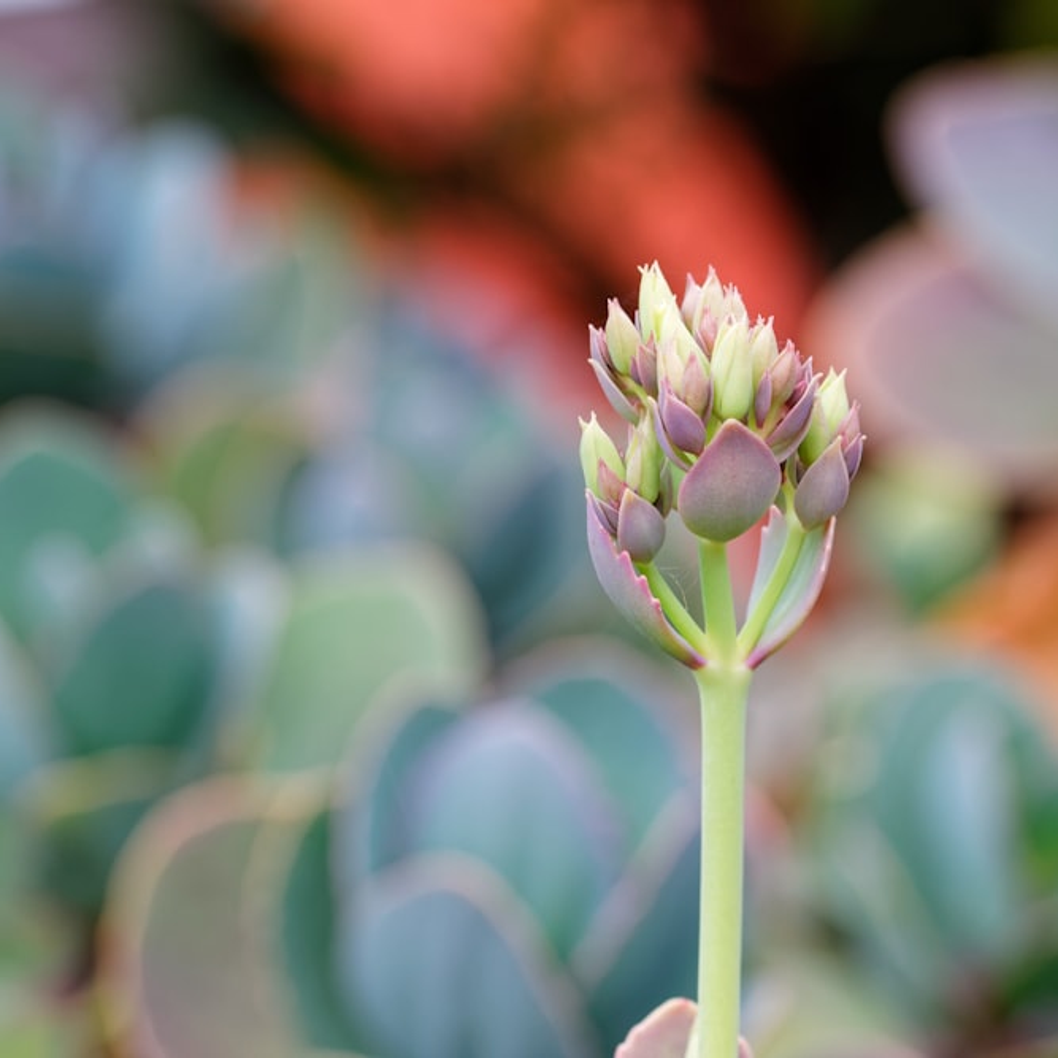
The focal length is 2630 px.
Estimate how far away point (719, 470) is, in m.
0.220
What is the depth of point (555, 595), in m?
0.403
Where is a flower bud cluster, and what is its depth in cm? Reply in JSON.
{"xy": [711, 421], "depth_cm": 22.4}
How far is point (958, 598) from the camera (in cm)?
47.5
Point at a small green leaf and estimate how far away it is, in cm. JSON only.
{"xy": [362, 647], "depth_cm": 35.3}
